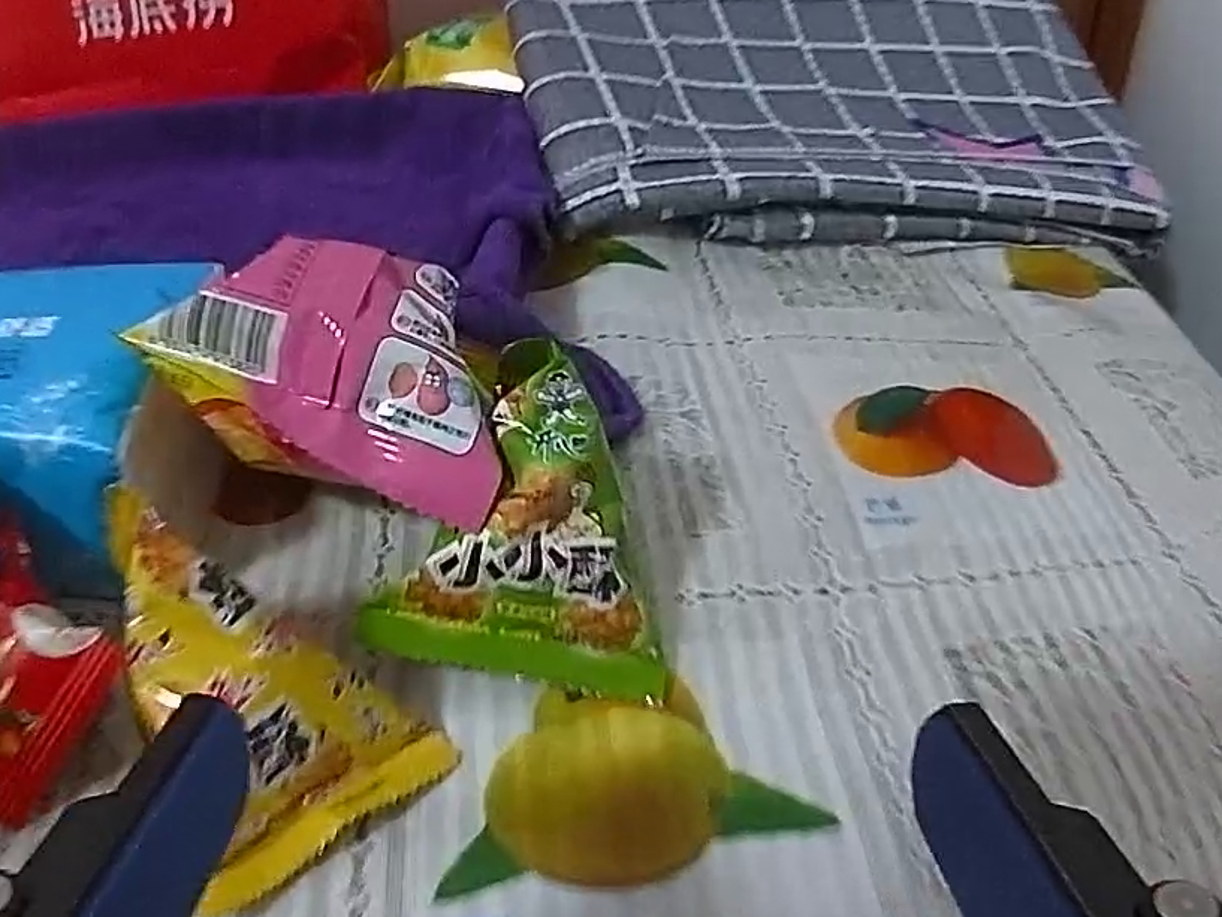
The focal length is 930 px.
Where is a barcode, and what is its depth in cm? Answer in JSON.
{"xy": [228, 331], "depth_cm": 20.5}
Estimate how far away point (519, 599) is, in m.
0.207
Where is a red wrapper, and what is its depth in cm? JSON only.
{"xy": [24, 682], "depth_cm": 17.4}
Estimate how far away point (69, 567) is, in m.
0.221
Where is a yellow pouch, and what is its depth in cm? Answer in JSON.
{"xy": [278, 712], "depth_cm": 17.3}
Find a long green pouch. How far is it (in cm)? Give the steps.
Location: (548, 563)
Edge pixels: (508, 675), (575, 379)
Apparent span = sqrt((575 - 508)**2 + (675 - 379)**2) = 303 px
Physical span ~ 7.0 cm
Depth = focal length * physical span / apparent span = 930 * 7.0 / 303 = 21.5 cm
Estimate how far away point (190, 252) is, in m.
0.370
